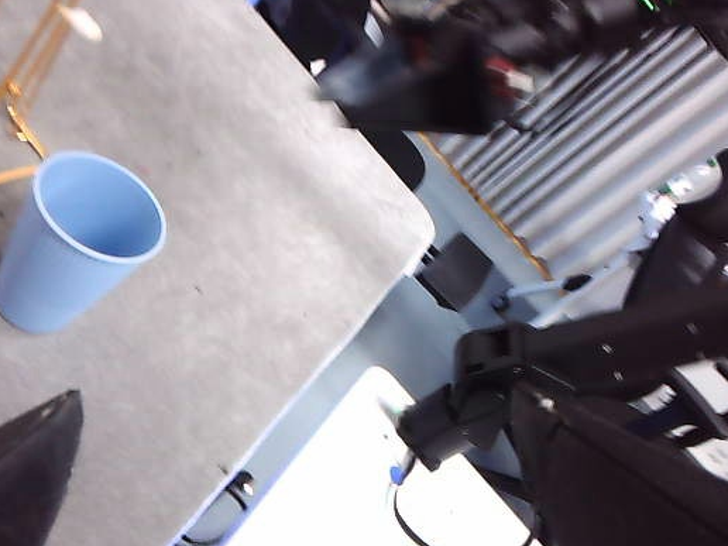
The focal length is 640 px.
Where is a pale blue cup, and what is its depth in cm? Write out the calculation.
Position in the image: (92, 222)
Opposite edges: (29, 195), (107, 292)
Apparent span = √((107 − 29)² + (292 − 195)²) = 124 px
Real span ≈ 7.3 cm
Depth = focal length × real span / apparent span = 640 × 7.3 / 124 = 37.7 cm
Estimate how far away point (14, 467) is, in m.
0.080
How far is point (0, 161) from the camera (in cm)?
48.8
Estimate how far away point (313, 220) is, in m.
0.725
